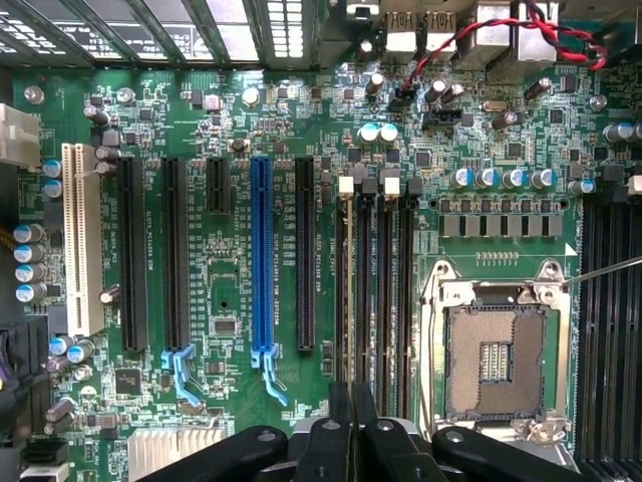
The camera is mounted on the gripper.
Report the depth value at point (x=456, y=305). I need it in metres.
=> Around 0.197 metres.
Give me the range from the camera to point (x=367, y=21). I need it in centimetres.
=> Estimated at 17.3 centimetres.
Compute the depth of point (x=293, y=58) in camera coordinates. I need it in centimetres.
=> 17.9 centimetres, roughly.
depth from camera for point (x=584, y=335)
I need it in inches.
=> Point (x=584, y=335) sits about 7.9 inches away.
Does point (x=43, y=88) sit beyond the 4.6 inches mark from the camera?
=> yes
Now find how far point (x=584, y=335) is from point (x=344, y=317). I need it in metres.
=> Best guess: 0.125 metres.
